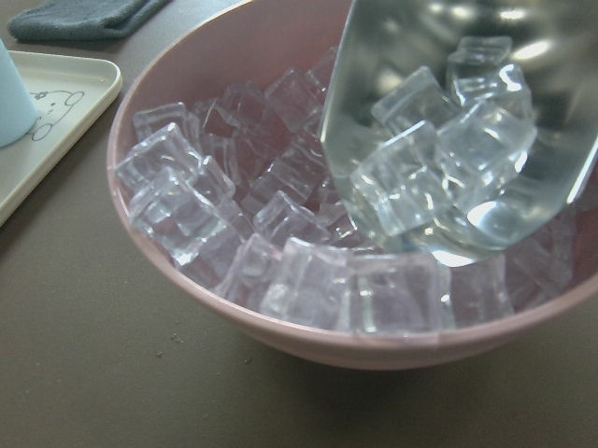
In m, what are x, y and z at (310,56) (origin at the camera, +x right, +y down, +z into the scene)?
(0.006, -0.087, 0.222)

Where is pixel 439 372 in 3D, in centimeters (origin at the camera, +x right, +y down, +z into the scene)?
(6.1, 6.4, 19.0)

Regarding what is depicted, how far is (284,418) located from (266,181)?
0.364ft

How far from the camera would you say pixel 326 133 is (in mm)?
188

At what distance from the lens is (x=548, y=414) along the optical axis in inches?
6.95

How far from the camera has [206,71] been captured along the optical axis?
0.645ft

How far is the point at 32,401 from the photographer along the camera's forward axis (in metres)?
0.201

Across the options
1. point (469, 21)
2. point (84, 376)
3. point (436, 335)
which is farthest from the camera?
point (84, 376)

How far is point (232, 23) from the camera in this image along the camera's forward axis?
0.199 m

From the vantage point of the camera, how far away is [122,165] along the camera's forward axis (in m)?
0.138

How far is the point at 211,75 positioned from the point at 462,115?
0.111 metres

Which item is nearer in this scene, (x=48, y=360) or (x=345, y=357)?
(x=345, y=357)

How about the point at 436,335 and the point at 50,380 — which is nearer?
the point at 436,335

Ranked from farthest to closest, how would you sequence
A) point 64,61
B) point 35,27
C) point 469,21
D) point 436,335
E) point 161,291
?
point 35,27, point 64,61, point 161,291, point 469,21, point 436,335

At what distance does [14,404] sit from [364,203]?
0.186 meters

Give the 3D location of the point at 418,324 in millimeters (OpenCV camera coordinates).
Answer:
(32, 26, 116)

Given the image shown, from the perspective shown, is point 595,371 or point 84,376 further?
point 84,376

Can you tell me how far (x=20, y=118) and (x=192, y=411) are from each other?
24.3 cm

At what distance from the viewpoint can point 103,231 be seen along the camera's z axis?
0.257 m

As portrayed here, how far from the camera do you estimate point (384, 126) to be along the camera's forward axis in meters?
0.185

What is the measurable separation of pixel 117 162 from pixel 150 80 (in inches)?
1.85

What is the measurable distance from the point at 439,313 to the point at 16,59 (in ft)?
1.344

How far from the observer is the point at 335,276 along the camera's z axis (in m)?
0.126
